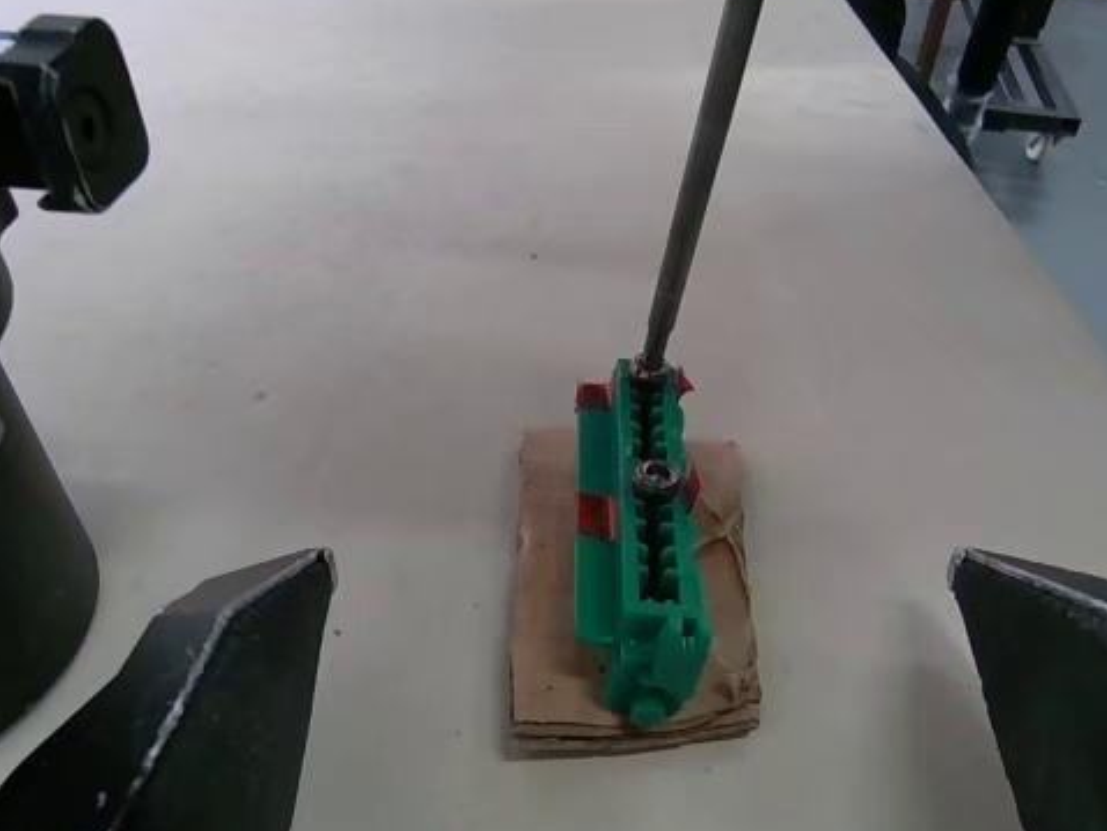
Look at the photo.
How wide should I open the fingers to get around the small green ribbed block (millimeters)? Around 14 mm, I'd say.
